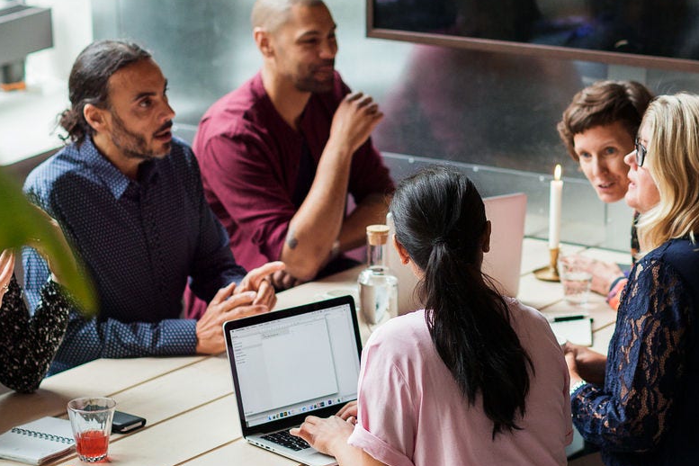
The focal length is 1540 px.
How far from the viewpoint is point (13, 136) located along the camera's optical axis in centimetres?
443

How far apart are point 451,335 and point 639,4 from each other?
165cm

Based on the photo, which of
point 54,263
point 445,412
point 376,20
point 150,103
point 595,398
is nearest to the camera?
point 54,263

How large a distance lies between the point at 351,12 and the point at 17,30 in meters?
1.14

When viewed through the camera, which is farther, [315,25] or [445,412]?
[315,25]

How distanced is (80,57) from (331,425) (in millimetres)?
1193

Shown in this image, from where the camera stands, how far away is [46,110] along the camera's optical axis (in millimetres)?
4653

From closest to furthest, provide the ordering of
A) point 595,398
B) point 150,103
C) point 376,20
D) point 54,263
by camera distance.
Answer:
1. point 54,263
2. point 595,398
3. point 150,103
4. point 376,20

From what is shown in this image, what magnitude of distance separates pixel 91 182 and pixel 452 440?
4.23 feet

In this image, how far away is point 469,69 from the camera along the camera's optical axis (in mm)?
3919

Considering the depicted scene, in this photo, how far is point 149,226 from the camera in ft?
10.6

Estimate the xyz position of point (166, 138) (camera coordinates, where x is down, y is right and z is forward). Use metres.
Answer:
(-0.20, -0.38, 3.21)

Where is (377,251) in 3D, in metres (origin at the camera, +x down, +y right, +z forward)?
(0.04, 0.06, 3.23)

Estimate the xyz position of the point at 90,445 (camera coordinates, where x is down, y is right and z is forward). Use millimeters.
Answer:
(337, -410, 2423)

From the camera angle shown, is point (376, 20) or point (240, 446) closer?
point (240, 446)

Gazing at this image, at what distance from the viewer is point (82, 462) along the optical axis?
244 cm

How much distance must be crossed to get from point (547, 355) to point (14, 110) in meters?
2.79

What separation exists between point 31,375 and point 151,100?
0.70 meters

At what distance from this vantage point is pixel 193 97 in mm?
4394

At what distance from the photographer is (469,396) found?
2139 millimetres

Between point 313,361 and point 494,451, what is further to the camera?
point 313,361

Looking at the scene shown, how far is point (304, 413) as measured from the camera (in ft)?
8.53

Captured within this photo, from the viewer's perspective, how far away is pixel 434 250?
2.19 meters
